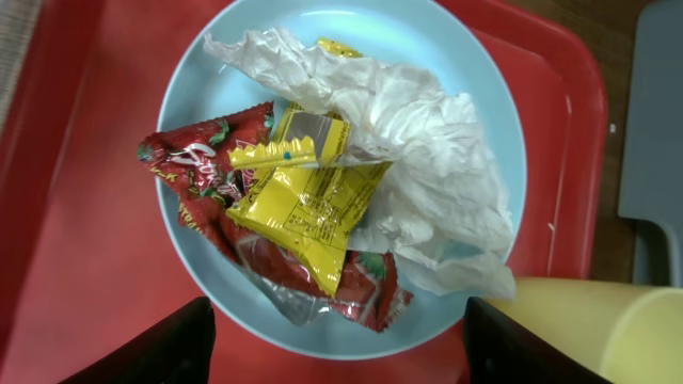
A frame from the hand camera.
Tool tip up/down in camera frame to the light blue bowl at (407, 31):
up
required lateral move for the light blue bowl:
right
